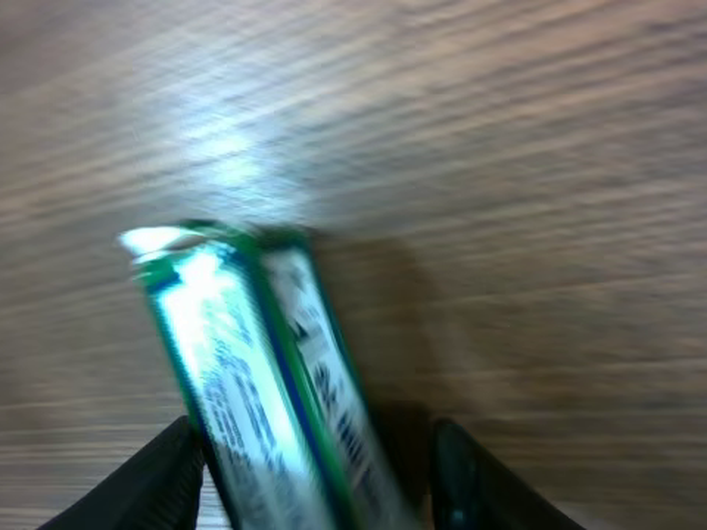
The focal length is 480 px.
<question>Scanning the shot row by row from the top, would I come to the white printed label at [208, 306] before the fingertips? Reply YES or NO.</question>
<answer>YES.</answer>
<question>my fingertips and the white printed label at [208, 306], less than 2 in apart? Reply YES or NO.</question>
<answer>YES</answer>
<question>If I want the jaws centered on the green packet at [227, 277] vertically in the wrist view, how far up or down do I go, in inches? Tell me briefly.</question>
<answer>Move 1.4 in up.</answer>
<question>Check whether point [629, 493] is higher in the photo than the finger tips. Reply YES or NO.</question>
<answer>NO.</answer>
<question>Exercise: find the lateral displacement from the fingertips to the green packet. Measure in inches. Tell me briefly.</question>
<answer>Should be 0.6 in left.</answer>
